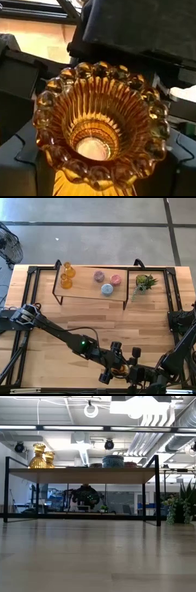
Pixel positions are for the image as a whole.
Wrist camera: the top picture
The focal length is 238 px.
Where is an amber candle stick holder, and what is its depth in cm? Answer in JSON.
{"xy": [101, 123], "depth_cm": 7.3}
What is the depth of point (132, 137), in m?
0.067
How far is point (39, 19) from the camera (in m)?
0.605
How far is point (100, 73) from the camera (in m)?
0.071
